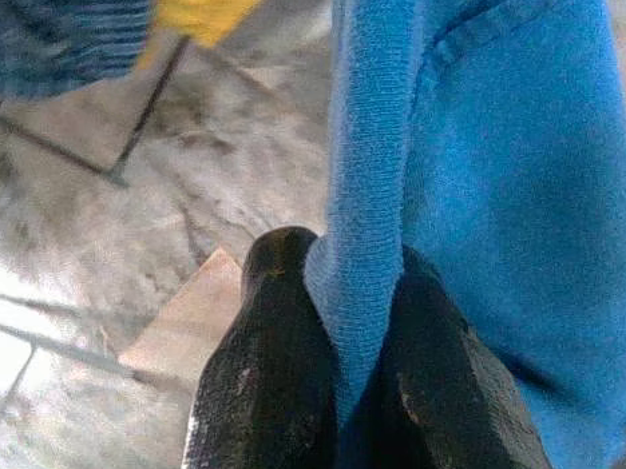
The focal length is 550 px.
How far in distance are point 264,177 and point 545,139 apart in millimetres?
924

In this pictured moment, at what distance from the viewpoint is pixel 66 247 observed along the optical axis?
3.907 feet

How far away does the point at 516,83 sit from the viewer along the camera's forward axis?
0.334ft

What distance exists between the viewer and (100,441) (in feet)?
3.146

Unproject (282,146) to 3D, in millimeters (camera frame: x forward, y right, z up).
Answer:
(1020, -57, 168)

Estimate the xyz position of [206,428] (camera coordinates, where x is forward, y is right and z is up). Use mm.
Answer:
(57, -11, -20)

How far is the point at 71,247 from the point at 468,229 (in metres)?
1.215

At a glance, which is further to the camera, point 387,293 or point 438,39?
point 438,39

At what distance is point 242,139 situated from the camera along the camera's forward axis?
107.2 centimetres

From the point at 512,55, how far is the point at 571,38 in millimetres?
11

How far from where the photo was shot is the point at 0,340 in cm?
117.8

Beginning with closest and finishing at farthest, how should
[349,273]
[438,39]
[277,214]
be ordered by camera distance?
[349,273], [438,39], [277,214]

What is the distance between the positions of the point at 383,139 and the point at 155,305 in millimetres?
1015

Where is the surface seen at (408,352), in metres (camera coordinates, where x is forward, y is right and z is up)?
(0.061, 0.011, -0.013)

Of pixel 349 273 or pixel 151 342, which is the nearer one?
pixel 349 273

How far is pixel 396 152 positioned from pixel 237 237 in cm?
94.1

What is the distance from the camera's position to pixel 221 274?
0.979 m

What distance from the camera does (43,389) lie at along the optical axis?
1.066 m

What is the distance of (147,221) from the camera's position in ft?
3.637

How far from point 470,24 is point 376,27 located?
4.3 cm

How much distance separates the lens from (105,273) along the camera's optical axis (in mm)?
1110

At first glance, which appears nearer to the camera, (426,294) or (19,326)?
(426,294)

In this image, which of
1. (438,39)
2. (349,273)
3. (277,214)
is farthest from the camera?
(277,214)
